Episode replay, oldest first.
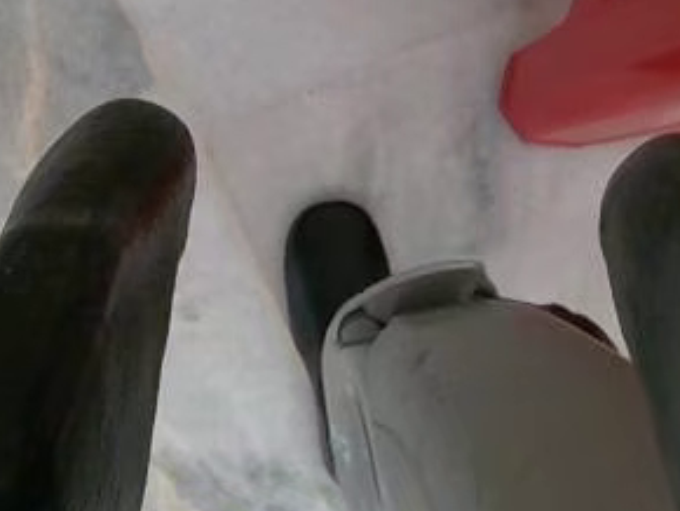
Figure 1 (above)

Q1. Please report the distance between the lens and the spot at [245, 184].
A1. approximately 65.0 cm

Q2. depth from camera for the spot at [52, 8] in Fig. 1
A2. approximately 63.1 cm

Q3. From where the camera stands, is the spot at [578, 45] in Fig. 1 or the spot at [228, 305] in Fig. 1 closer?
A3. the spot at [578, 45] in Fig. 1

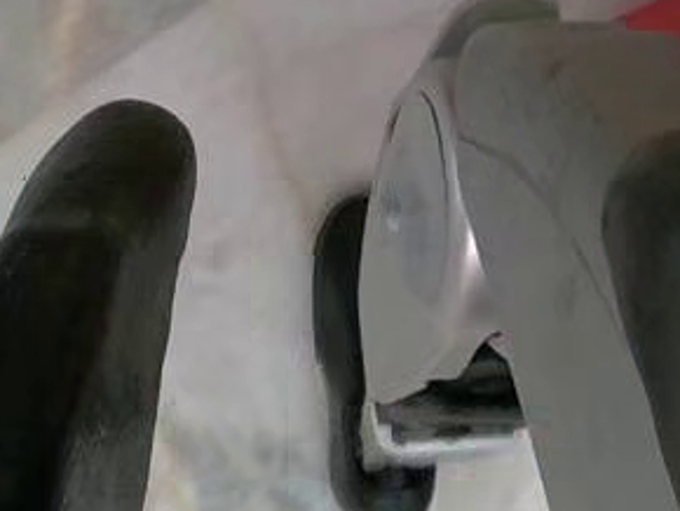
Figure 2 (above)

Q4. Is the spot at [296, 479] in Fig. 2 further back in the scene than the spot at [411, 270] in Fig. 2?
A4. yep

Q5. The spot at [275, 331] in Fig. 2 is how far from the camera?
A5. approximately 59.2 cm

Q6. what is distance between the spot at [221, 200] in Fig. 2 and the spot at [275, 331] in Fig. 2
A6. approximately 8.7 cm

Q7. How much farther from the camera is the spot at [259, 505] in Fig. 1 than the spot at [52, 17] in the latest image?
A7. 10.9 cm

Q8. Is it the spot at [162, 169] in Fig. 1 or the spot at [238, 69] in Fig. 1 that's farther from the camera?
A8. the spot at [238, 69] in Fig. 1

